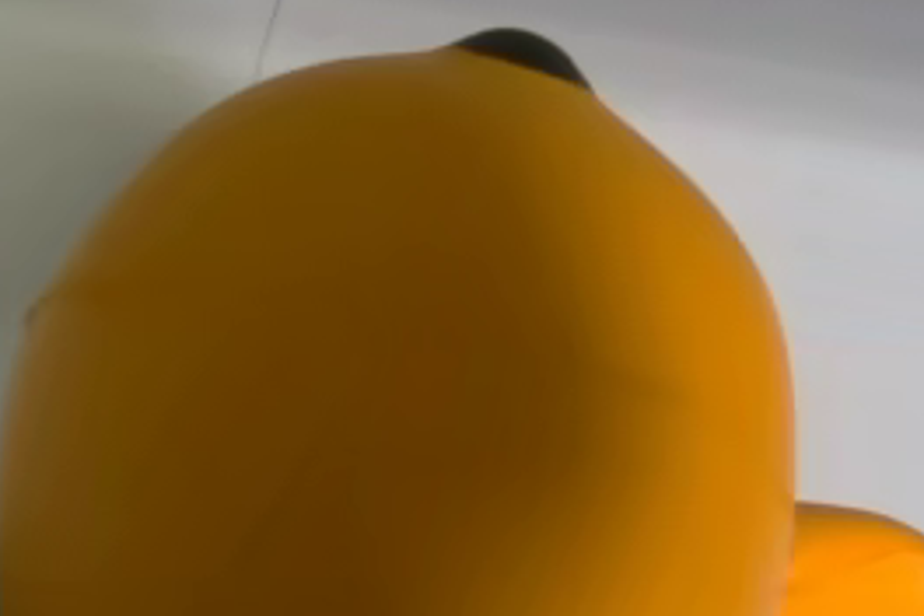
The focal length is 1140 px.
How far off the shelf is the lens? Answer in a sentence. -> The camera is 20.1 centimetres above the shelf.
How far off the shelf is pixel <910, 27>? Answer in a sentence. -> Measured up from the shelf, pixel <910, 27> is at 0.0 centimetres.
